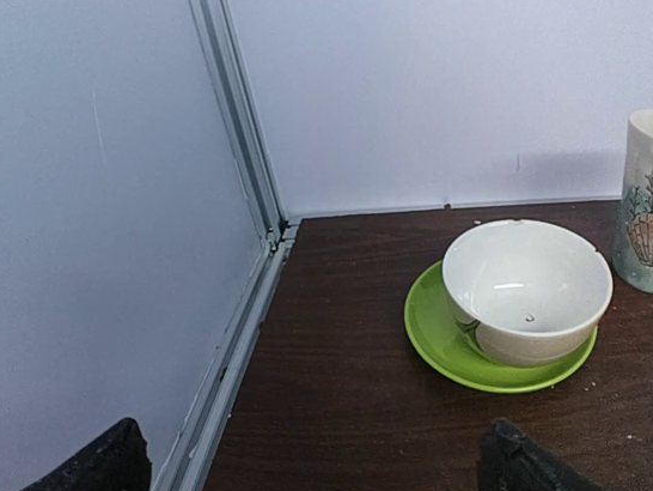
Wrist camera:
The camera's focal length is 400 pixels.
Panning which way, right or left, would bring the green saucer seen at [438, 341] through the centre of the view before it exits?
right

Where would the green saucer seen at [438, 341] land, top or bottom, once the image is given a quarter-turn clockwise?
bottom

